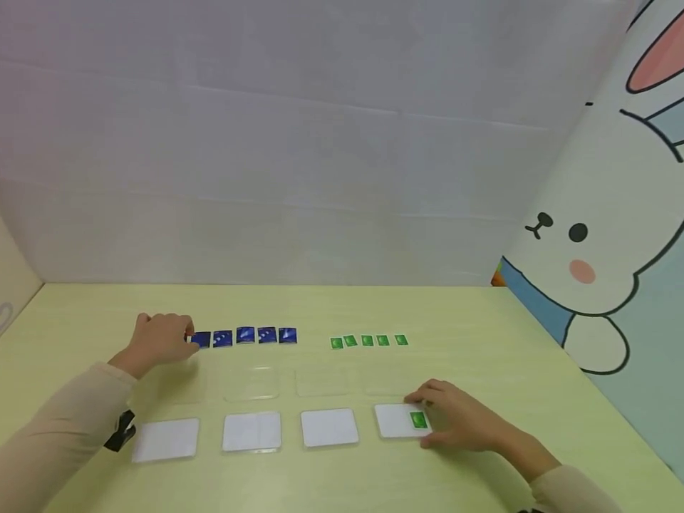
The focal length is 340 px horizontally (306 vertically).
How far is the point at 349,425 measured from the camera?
1.595 feet

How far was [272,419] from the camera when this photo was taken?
0.469 m

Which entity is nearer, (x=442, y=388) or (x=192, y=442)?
(x=192, y=442)

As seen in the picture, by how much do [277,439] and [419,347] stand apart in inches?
11.95

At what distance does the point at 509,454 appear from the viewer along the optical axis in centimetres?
40.9

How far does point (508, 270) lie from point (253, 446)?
0.658 meters

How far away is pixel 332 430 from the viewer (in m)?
0.475

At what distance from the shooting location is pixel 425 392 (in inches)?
20.17

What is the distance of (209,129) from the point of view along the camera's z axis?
19.79 inches

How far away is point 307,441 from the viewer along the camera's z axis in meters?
0.460

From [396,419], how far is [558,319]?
0.404 metres

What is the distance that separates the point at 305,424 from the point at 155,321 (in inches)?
10.48

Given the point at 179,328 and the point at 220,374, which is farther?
the point at 220,374

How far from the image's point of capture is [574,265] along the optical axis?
663 millimetres

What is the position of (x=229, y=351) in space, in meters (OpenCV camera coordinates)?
(-0.189, 0.177, 0.558)

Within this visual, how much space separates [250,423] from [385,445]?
189 millimetres

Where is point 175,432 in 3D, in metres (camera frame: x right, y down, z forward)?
(-0.219, 0.257, 0.428)

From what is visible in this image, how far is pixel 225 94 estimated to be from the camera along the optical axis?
1.598ft

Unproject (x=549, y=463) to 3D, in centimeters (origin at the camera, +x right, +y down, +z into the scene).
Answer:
(23.2, 25.9, 40.6)

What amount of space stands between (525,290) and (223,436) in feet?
2.210
